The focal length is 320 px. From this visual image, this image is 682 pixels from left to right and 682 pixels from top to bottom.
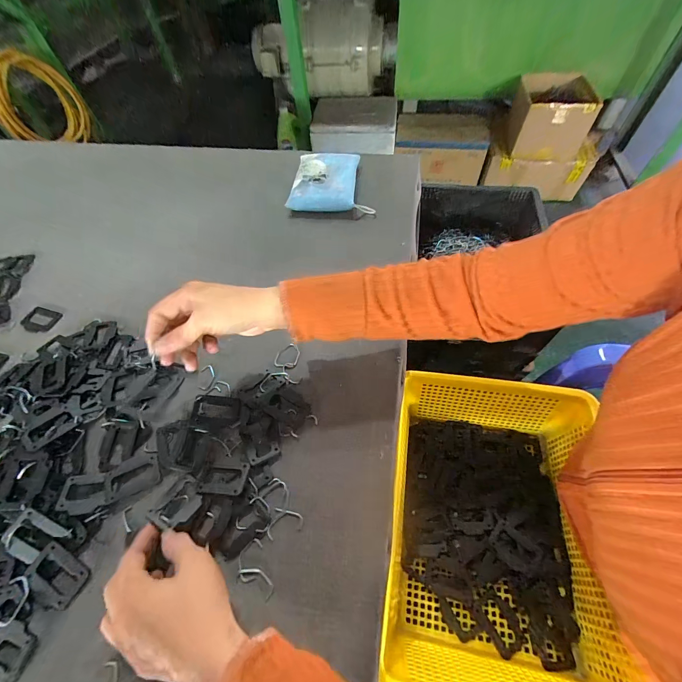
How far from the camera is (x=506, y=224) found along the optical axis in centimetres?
70.2

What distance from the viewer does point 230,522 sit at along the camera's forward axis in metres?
0.32

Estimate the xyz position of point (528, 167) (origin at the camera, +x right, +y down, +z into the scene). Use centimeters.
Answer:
(93.0, -85.9, 155.1)

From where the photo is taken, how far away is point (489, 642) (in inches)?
13.82

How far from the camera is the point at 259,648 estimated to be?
0.21 metres

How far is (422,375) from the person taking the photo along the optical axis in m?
0.42

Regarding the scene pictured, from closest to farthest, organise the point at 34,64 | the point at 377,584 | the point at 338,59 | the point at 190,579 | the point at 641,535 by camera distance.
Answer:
the point at 641,535 → the point at 190,579 → the point at 377,584 → the point at 34,64 → the point at 338,59

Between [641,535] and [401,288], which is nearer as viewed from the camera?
[641,535]

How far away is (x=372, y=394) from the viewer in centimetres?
37.9

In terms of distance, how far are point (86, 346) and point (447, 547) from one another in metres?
0.53

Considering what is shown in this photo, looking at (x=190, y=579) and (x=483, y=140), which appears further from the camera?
(x=483, y=140)

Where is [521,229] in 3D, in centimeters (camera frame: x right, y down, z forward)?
(39.9, -24.6, 69.3)

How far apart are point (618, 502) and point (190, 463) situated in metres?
0.37

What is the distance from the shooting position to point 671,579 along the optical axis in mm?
170

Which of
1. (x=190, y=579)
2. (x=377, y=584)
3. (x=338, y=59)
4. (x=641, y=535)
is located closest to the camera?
(x=641, y=535)

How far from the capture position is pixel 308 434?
356 millimetres

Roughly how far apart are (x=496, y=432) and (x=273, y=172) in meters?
0.67

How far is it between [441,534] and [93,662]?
35.3 centimetres

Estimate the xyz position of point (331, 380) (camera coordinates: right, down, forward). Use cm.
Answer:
(-1.2, 4.8, 39.3)

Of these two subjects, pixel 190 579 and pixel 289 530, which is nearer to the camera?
pixel 190 579

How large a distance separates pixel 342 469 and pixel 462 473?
7.88 inches

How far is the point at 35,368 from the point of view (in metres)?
0.40

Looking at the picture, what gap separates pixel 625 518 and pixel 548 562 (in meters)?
0.22
